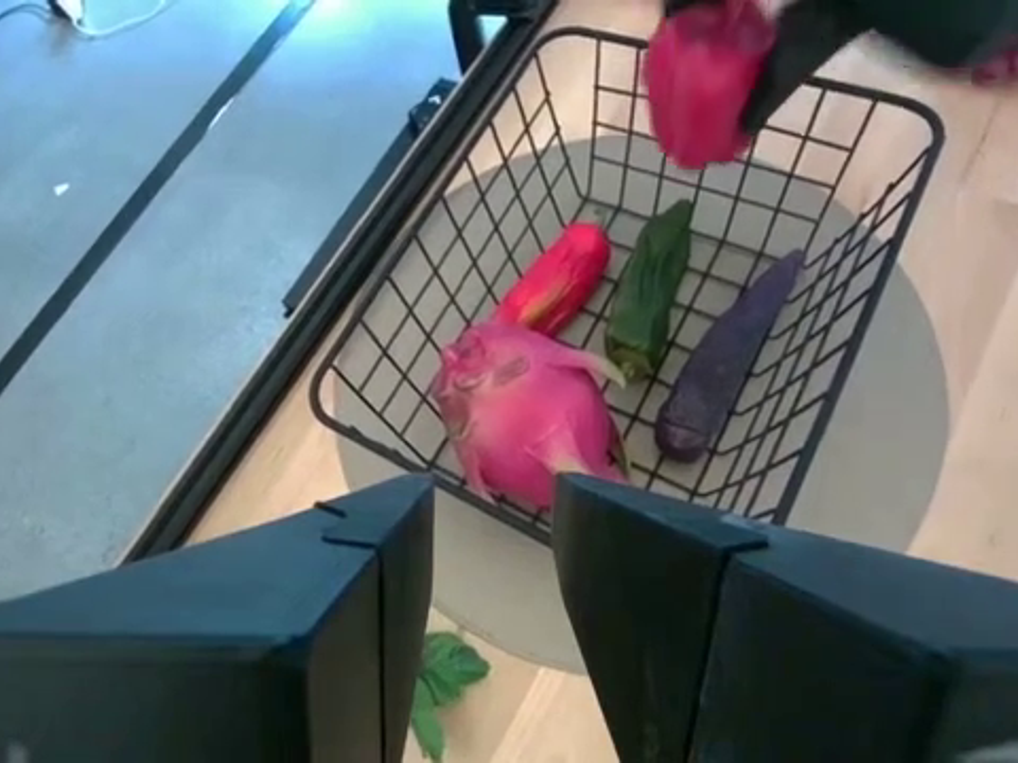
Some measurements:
Which one's further back, the pink-red radish or the long red pepper? Tell me briefly.
The long red pepper.
How much jaw opening does the green vegetable require? Tell me briefly.
3.7 cm, roughly.
The dark eggplant width? Tell me briefly.
Around 3.4 cm, I'd say.
How distant is the green vegetable at (650, 295) from the long red pepper at (554, 276)? Tell me briefly.
6.1 cm or so.
